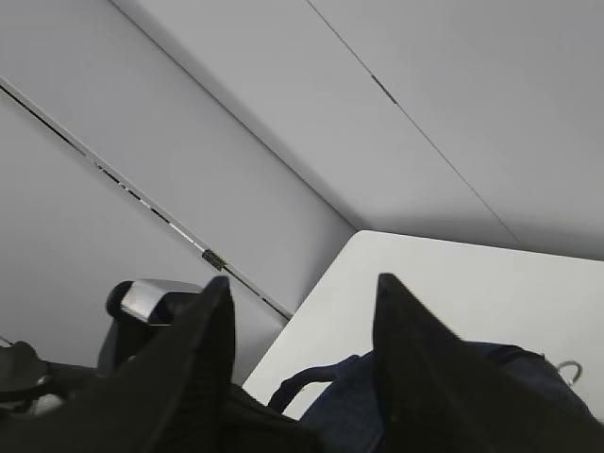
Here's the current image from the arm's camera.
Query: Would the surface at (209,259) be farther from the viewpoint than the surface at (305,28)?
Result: Yes.
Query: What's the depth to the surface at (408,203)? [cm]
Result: ~74.6 cm.
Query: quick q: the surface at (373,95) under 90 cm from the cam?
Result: Yes.
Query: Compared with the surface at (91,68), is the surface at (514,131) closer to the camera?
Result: Yes.
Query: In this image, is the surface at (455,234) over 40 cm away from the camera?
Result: Yes.
